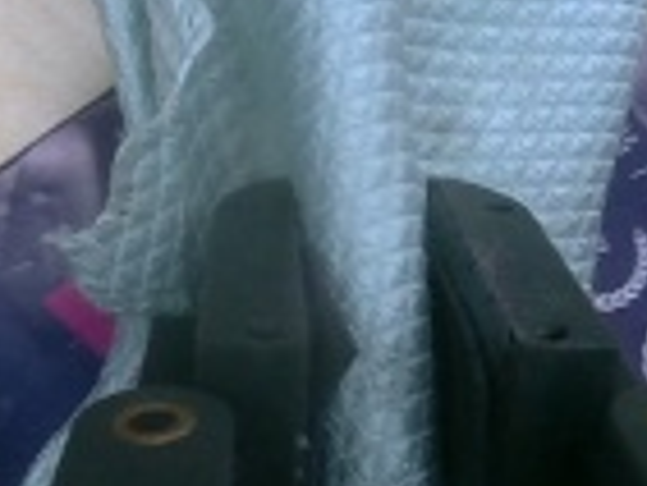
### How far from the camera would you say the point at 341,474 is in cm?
8.1 cm from the camera.

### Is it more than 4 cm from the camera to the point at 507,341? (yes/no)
yes

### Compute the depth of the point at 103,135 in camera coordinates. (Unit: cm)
Depth: 10.7 cm.

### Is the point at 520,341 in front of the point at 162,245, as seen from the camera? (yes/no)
yes

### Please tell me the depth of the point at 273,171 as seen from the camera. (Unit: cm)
I'd say 9.4 cm.

